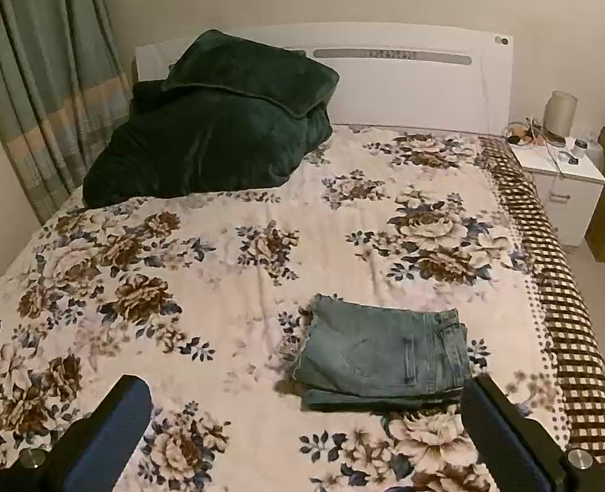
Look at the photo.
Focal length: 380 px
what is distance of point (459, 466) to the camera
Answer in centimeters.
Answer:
50.1 centimeters
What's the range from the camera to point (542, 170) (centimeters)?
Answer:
127.9 centimeters
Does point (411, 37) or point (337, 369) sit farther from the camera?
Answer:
point (411, 37)
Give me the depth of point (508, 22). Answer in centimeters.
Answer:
120.4 centimeters
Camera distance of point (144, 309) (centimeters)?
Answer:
82.7 centimeters
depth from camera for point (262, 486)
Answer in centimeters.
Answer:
51.5 centimeters
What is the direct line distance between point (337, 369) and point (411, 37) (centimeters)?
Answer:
135.1 centimeters
